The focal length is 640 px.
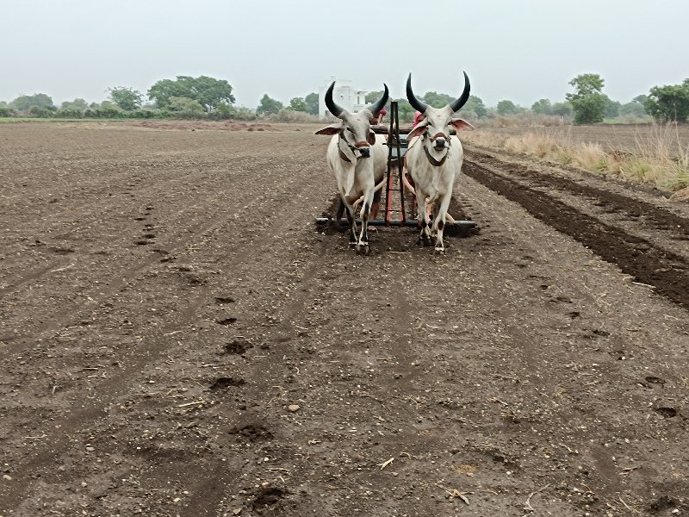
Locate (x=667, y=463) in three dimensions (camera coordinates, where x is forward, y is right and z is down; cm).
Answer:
(389, 197, 125)

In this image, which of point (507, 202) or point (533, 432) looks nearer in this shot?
point (533, 432)

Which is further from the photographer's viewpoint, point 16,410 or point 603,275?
point 603,275

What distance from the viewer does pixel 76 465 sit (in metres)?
3.74

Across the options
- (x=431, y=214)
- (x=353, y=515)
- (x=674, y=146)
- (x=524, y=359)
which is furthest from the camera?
(x=674, y=146)

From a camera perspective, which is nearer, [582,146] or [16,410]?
[16,410]

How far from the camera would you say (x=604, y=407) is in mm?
4539

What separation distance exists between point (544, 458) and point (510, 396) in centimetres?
80

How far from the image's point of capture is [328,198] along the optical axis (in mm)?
14062

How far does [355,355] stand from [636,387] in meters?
2.20

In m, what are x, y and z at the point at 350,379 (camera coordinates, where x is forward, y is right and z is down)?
(4.95, 0.04, 0.94)

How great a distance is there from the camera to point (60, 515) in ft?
10.9

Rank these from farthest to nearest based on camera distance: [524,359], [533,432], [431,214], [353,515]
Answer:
[431,214], [524,359], [533,432], [353,515]

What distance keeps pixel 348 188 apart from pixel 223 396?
15.7ft

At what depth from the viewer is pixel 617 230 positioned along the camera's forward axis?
10508mm

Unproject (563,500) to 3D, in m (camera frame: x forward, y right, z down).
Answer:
(3.53, 1.21, 1.34)

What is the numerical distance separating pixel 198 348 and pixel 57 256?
3.69m

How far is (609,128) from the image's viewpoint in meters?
54.9

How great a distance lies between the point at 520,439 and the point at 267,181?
1377cm

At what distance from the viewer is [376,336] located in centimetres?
583

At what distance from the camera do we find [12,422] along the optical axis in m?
4.18

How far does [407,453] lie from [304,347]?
1.78 metres

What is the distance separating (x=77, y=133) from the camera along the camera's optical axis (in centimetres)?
4188
